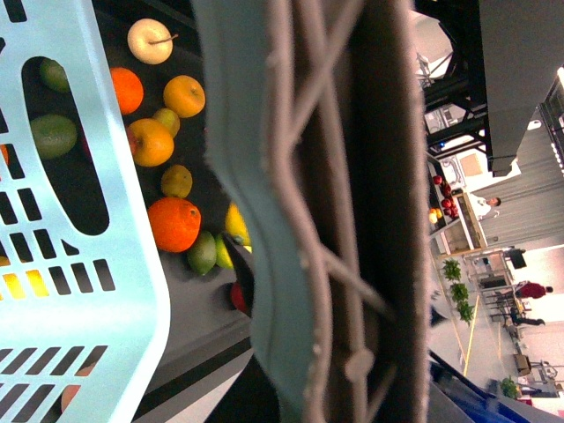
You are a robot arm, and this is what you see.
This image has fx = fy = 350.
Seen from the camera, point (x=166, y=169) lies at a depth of 0.642 m.
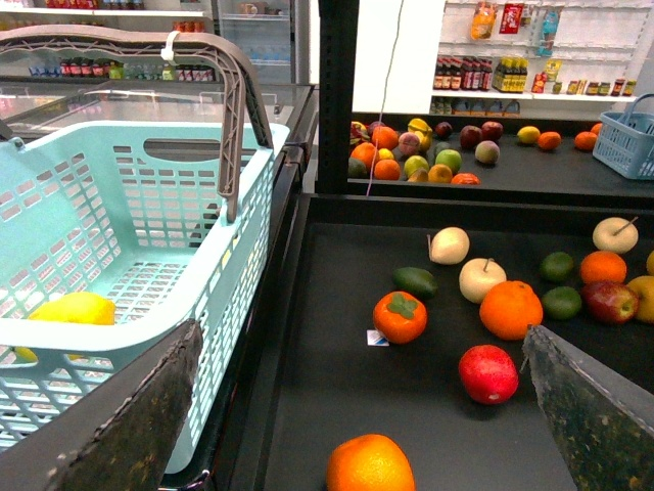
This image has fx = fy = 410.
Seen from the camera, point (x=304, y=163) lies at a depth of 1.037 m.
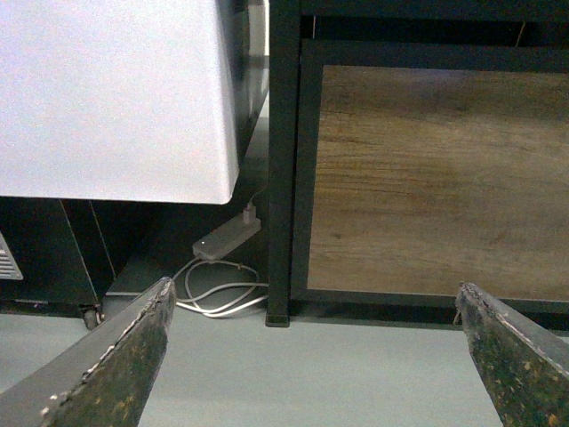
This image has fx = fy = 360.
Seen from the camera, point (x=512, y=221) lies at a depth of 0.571 m.
